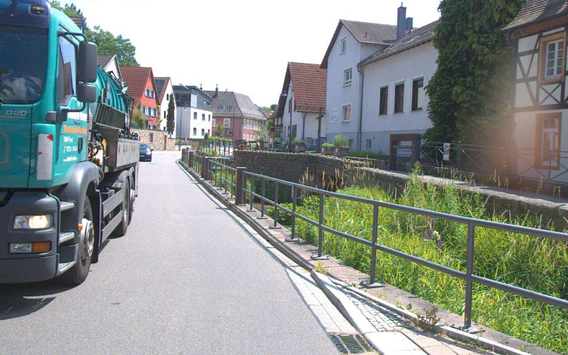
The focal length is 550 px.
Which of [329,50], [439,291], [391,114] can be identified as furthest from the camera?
[329,50]

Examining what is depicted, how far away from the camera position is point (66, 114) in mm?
5609

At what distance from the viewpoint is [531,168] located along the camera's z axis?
20.2 m

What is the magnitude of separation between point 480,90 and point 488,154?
304 cm

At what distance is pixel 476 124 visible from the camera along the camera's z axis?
23787 millimetres

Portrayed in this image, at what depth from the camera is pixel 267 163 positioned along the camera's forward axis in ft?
84.7

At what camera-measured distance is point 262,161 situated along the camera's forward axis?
26215mm

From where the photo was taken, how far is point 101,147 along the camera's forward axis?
26.2 ft

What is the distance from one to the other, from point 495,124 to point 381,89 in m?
14.1

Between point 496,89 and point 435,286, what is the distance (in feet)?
62.7

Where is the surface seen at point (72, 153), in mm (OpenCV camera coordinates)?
(-2279, -246, 5950)

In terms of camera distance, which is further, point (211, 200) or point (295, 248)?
point (211, 200)

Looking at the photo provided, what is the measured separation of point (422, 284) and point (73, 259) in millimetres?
4150

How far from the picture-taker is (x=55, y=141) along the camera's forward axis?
5538mm

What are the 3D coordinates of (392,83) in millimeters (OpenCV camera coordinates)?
(6904, -5708, 34725)

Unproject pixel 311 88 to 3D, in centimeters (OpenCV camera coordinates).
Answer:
(280, -871, 5609)

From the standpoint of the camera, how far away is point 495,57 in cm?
2303

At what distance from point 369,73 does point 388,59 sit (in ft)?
11.5

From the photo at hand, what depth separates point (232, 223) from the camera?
1290 cm

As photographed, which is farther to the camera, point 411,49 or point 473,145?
point 411,49

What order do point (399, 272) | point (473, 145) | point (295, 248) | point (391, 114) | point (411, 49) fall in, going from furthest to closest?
1. point (391, 114)
2. point (411, 49)
3. point (473, 145)
4. point (295, 248)
5. point (399, 272)

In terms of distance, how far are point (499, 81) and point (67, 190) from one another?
21.3m

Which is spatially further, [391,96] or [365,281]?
[391,96]
